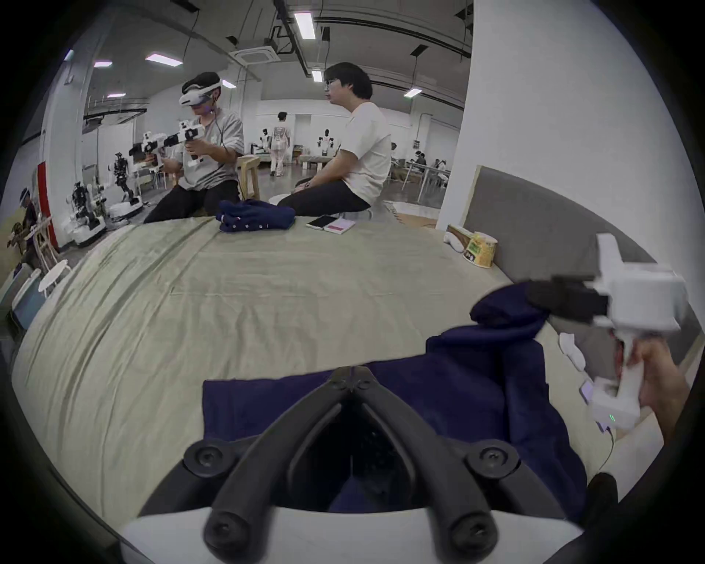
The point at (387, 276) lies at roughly 55.3 centimeters from the camera.
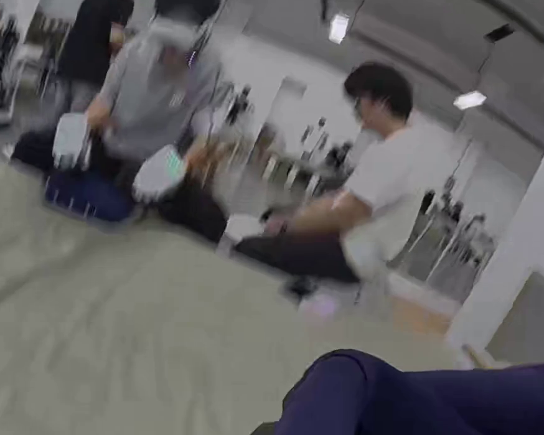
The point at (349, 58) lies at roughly 812.7 centimeters from the camera.
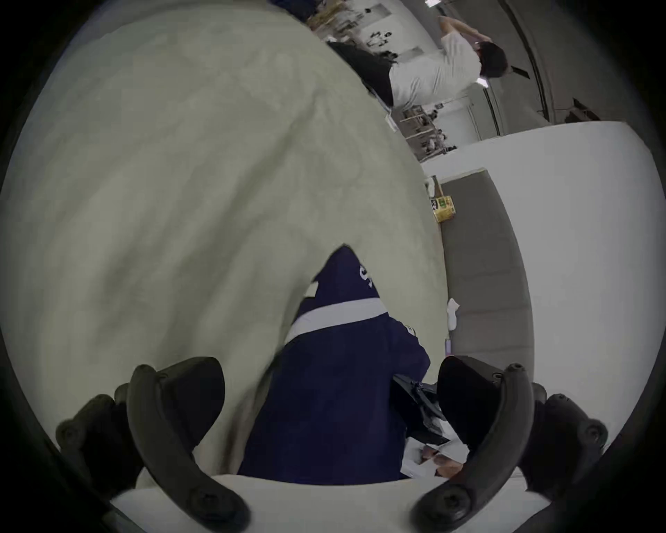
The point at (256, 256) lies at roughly 14.5 centimeters from the camera.
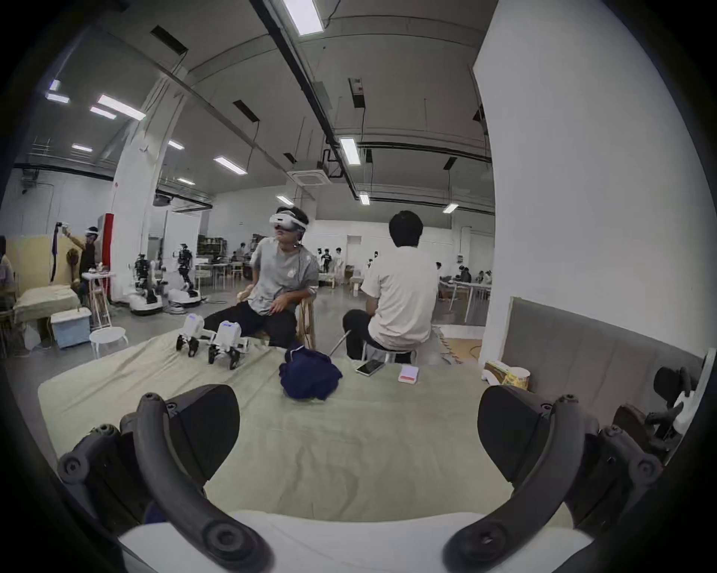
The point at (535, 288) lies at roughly 85.4 centimeters from the camera.
